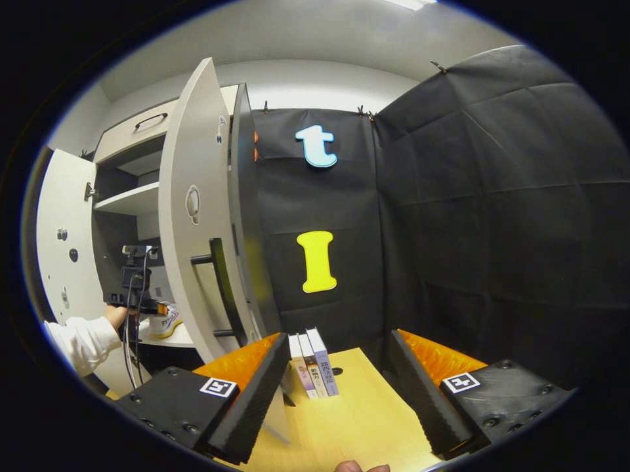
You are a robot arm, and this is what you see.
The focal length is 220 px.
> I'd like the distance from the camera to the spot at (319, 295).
Around 102.1 centimetres
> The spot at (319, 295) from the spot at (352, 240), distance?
Around 36.1 centimetres
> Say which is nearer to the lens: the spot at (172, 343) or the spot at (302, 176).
The spot at (172, 343)
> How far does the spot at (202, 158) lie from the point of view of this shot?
Around 25.4 centimetres
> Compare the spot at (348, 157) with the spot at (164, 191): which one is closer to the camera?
The spot at (164, 191)
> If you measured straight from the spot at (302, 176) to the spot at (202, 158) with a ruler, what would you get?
Around 79.1 centimetres
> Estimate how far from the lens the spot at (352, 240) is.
Around 106.9 centimetres
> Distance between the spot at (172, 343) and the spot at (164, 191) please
Around 49.2 centimetres
